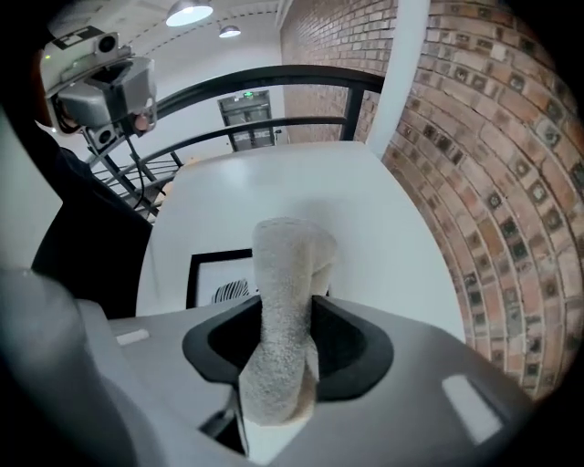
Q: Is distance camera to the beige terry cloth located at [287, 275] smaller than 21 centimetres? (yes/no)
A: Yes
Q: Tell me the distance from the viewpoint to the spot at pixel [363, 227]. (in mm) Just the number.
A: 219
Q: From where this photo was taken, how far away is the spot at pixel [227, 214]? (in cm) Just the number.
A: 23.8
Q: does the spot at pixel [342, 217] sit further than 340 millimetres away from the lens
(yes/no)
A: No
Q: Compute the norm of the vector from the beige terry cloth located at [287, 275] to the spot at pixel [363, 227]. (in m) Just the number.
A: 0.181
